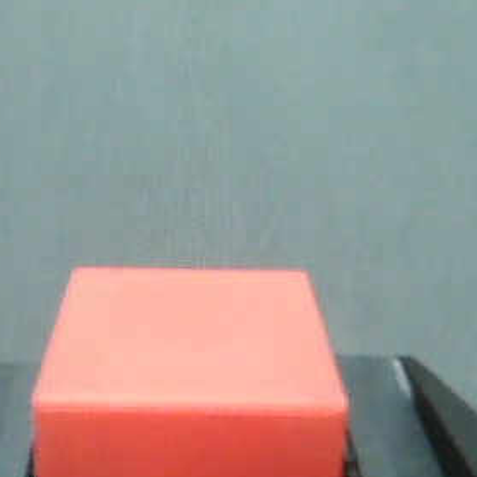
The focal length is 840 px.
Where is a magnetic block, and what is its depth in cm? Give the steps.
Location: (190, 404)
Edge pixels: (35, 447), (344, 447)
Apparent span = 344 − 35 = 309 px
Actual span ≈ 3.2 cm
Distance from the camera = focal length × actual span ÷ apparent span = 840 × 3.2 ÷ 309 = 8.7 cm
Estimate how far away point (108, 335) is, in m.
0.099
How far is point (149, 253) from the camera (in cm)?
41.3
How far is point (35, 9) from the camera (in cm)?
59.6
